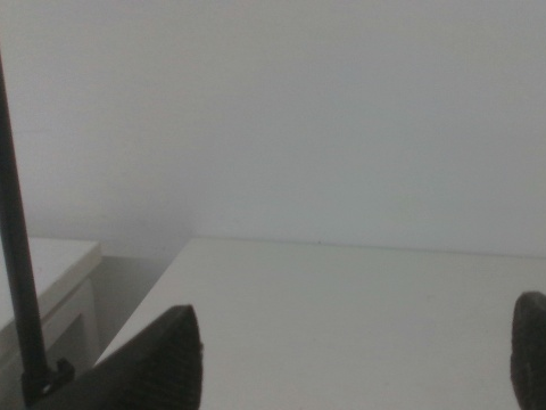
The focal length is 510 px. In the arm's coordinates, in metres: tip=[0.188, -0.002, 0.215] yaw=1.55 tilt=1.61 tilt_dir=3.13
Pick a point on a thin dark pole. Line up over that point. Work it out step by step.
Thin dark pole: at (8, 205)
Where the gripper would land: below the picture
Error right in the picture ≈ -0.254 m
Error up in the picture ≈ 0.266 m
Picture right, in the arm's axes = (cos(yaw), sin(yaw)) = (cos(1.55), sin(1.55)) = (0.021, 1.000)
Picture up, in the arm's axes = (-sin(yaw), cos(yaw)) = (-1.000, 0.021)
Move = error right × picture right + error up × picture up = -0.254 × (0.021, 1.000) + 0.266 × (-1.000, 0.021) = (-0.271, -0.248) m
New position = tip + move = (0.188, -0.002) + (-0.271, -0.248) = (-0.083, -0.250) m
Length of the move = √((-0.271)² + (-0.248)²) = 0.367 m
Lined up to begin with (within 0.02 m)? 0.367 ≥ 0.02, so no
